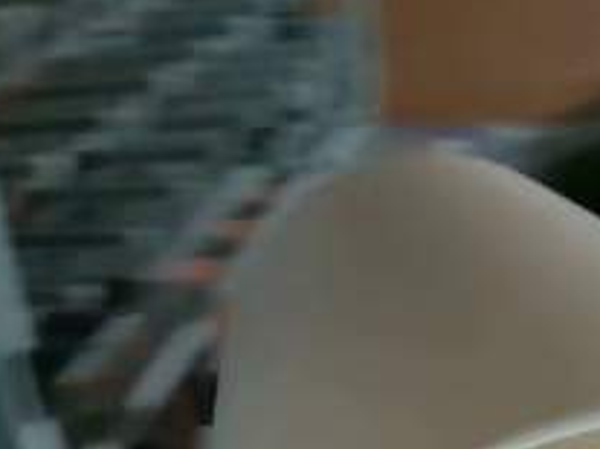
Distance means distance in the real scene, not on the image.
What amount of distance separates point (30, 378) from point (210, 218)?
24.8cm

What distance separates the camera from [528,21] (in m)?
0.897

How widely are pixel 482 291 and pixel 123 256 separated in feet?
1.317

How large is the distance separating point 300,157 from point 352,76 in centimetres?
11.4

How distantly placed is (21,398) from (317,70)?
47.1 centimetres

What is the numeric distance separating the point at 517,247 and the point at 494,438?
0.124 ft

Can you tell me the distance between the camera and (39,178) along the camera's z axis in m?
0.452

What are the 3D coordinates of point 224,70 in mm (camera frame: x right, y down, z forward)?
(-52, -101, 632)

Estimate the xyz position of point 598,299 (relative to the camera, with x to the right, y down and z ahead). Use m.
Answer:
(0.026, 0.007, 0.085)

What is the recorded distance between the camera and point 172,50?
57.0cm

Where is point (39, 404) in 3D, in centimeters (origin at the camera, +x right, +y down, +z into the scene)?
(-9.0, 6.2, 31.5)

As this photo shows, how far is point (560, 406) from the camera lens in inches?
2.64

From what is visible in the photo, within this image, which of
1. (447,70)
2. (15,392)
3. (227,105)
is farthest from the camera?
(447,70)

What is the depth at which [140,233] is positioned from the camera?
500 millimetres

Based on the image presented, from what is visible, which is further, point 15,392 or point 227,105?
point 227,105

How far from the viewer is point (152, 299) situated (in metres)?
0.457

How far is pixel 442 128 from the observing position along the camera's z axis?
973 mm

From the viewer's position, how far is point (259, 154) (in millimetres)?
631

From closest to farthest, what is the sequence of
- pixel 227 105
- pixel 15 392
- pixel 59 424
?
pixel 15 392, pixel 59 424, pixel 227 105

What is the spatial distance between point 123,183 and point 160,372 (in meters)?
0.135

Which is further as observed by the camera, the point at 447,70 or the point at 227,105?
the point at 447,70

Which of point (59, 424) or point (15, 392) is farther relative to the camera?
point (59, 424)

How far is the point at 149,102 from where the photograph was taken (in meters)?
0.544
